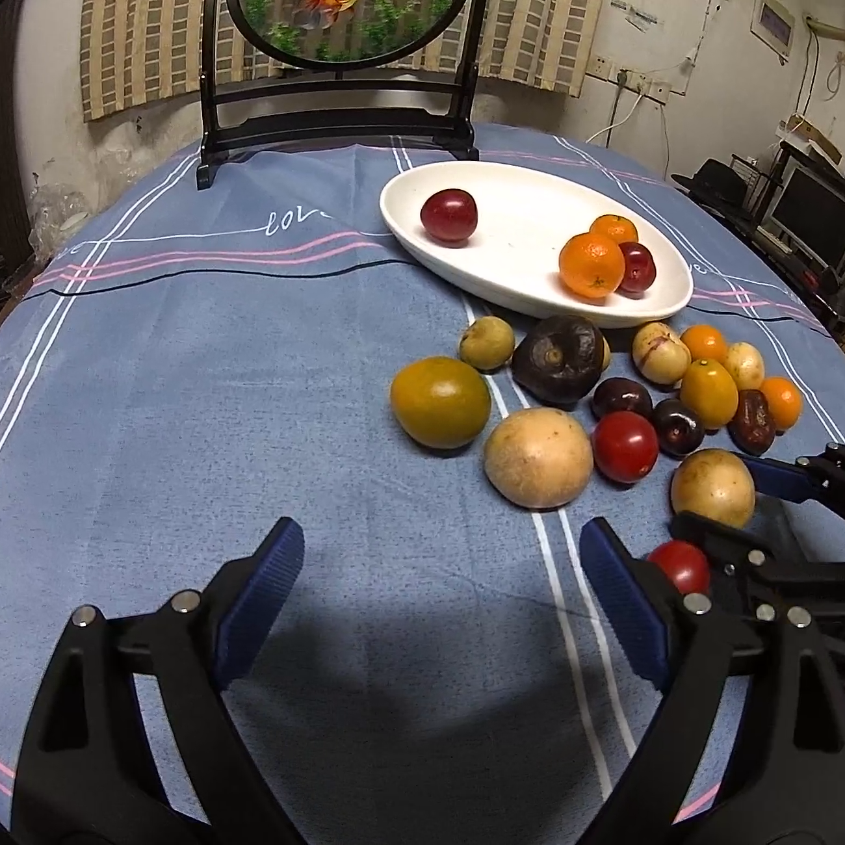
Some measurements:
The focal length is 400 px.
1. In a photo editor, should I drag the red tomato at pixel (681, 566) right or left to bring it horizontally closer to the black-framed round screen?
left
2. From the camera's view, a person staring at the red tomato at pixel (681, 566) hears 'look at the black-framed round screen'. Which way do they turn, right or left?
left
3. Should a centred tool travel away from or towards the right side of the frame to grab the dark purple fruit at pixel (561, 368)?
towards
